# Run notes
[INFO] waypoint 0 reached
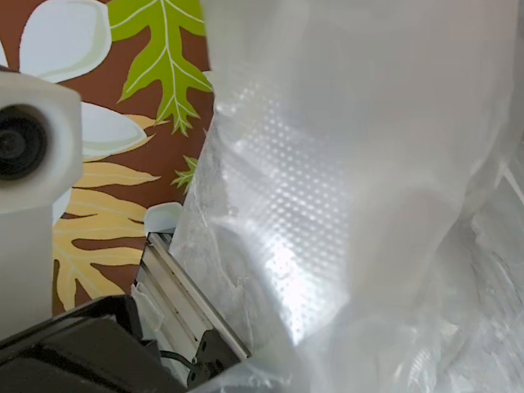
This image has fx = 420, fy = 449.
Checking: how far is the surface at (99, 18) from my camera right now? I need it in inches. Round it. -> 21 inches
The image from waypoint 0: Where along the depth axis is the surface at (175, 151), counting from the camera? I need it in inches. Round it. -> 25 inches
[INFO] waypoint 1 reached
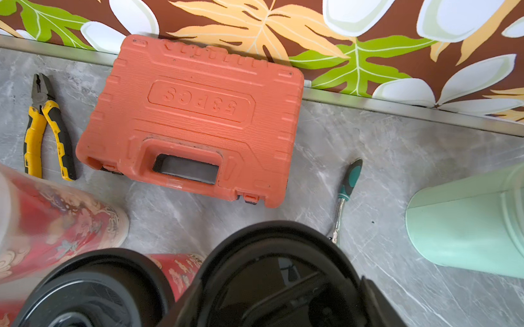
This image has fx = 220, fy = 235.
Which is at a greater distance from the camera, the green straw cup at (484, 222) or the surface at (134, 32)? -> the surface at (134, 32)
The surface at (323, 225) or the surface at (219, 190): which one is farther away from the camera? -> the surface at (323, 225)
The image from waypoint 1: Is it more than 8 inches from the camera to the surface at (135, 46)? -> yep
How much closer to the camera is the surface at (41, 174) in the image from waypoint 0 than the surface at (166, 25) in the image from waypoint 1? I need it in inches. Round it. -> 8 inches
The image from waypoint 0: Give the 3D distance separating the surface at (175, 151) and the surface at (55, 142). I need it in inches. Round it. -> 20 inches
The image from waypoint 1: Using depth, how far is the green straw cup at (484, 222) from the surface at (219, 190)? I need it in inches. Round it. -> 11 inches
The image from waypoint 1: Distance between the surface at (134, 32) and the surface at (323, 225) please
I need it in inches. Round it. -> 16 inches
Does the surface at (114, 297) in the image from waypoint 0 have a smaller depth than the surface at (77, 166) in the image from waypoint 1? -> yep
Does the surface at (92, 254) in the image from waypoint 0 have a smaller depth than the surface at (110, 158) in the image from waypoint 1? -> nope
